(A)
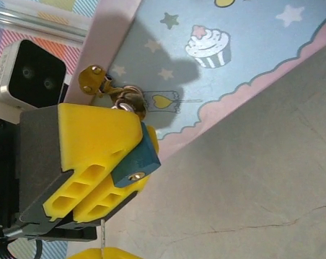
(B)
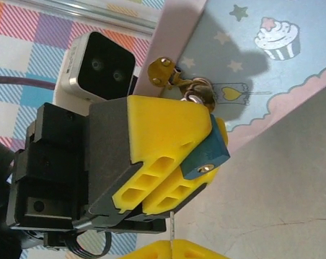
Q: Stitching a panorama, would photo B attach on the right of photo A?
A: No
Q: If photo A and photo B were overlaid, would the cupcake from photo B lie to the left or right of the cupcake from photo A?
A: Right
